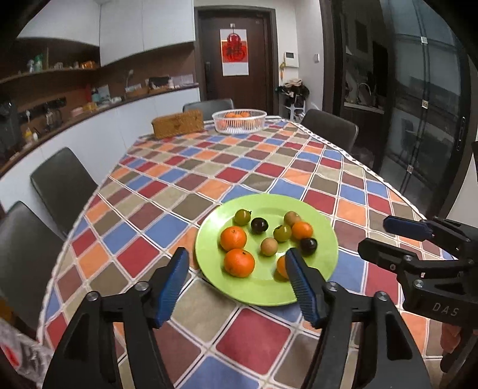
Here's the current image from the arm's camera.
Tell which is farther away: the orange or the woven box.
From the camera's viewpoint, the farther of the orange and the woven box is the woven box.
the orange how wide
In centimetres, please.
The true width of the orange is 4.0 centimetres.
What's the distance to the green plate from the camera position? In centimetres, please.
The camera is separated from the green plate by 26.5 centimetres.
